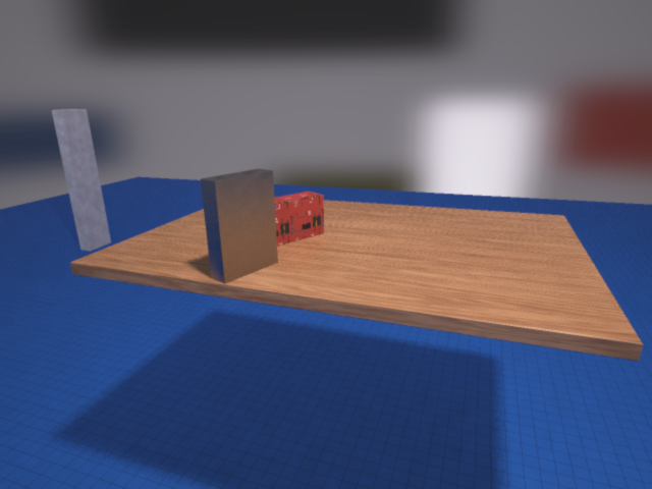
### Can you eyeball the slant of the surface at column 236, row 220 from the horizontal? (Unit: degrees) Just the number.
90

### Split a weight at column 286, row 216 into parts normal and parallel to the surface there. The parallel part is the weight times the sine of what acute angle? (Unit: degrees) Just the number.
90

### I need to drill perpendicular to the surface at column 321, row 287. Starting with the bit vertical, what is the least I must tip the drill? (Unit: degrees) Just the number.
0

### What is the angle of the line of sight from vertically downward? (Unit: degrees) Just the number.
71

